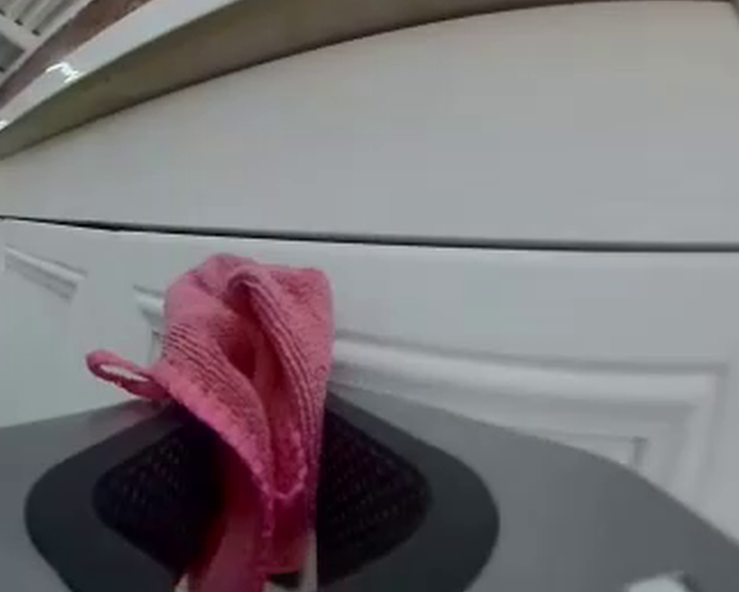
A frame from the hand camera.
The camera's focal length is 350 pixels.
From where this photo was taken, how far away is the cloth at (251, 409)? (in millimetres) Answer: 94mm
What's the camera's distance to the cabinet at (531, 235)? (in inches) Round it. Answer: 4in
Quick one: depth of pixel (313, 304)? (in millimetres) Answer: 110mm
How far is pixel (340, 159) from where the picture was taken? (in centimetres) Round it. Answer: 13cm
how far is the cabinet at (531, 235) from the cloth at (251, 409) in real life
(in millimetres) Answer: 97mm
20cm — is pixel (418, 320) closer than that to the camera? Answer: yes
